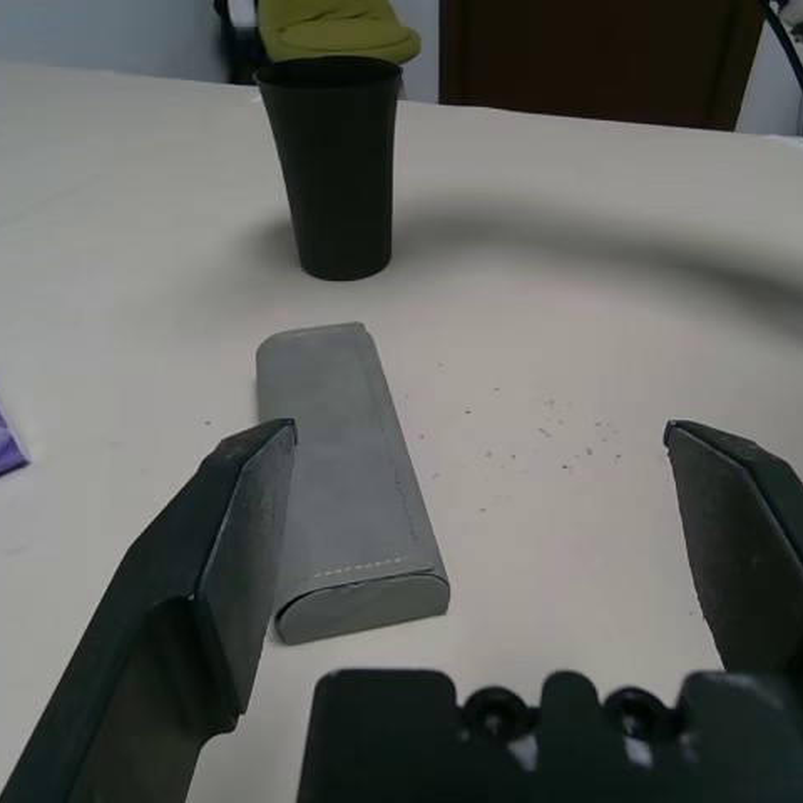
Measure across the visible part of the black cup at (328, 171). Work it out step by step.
True size ≈ 13.2 cm
Edges: (328, 57), (328, 278)
Size in pixels = 278 - 57 = 221 px
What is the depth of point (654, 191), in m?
0.53
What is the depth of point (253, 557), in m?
0.10
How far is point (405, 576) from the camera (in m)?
0.21
